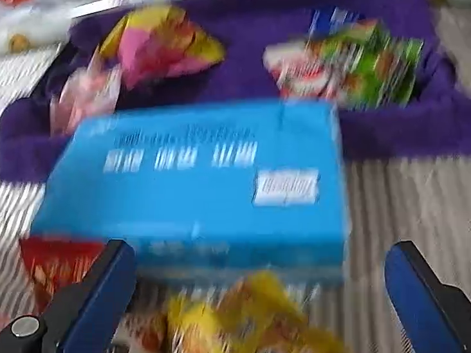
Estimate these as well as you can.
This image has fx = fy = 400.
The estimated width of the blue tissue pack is 3.7 inches.
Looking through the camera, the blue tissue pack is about 6.7 inches away.
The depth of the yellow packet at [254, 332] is 5.1 inches.
